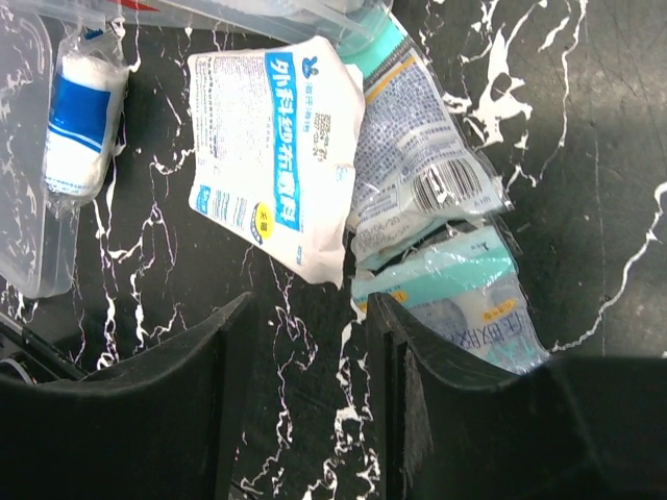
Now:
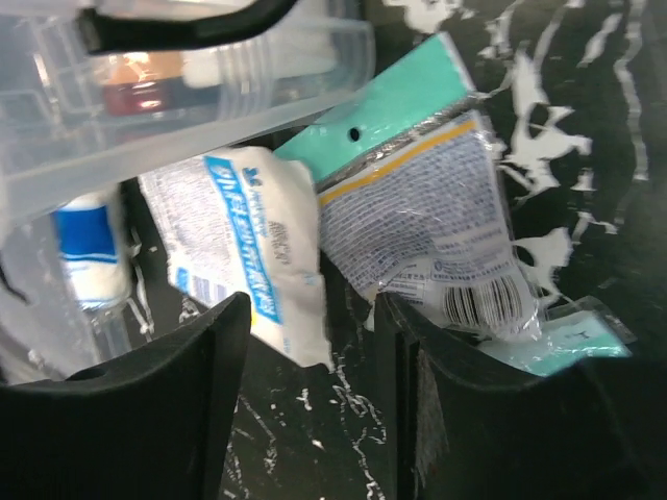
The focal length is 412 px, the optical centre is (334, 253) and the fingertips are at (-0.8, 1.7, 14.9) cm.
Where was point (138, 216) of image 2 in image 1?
[133, 118]
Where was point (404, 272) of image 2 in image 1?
[379, 193]
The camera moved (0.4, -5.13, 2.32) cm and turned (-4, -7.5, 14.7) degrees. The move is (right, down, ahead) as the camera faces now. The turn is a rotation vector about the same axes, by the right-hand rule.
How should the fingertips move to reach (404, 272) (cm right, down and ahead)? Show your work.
Match in image 1: (379, 193)
Lens distortion: small
With the camera's turn undone = (379, 193) rotated by (4, 7.5, -14.7) degrees = (414, 145)
Shift in y = 145 − 272 = -127 px
Pixels from centre = 145 − 253 = -108 px
Depth = (focal length × move down − pixels from centre × move ahead) ÷ shift = (412 × (-5.13) − (-108) × 2.32) ÷ (-127) = (-2113.56 − (-250.56)) ÷ (-127) = -1863 ÷ (-127) = 14.7 cm
Right of the camera = (x − centre x) × depth ÷ focal length = (404 − 334) × 14.7 ÷ 412 = 2.5 cm
Down from the camera = (y − centre y) × depth ÷ focal length = (272 − 253) × 14.7 ÷ 412 = 0.7 cm
From the fingertips = (right, down, depth) − fingertips = (2.5, 0.7, 14.7) − (-0.8, 1.7, 14.9) = (3.3, -1.0, -0.2) cm
Between the fingers? maybe
